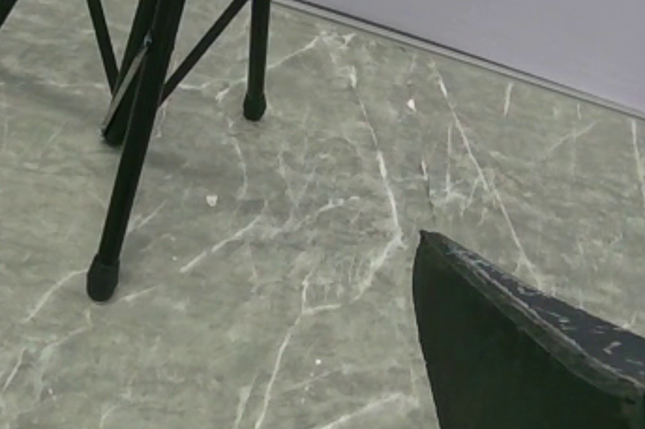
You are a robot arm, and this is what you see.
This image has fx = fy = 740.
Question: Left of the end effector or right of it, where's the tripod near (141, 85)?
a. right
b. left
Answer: b.

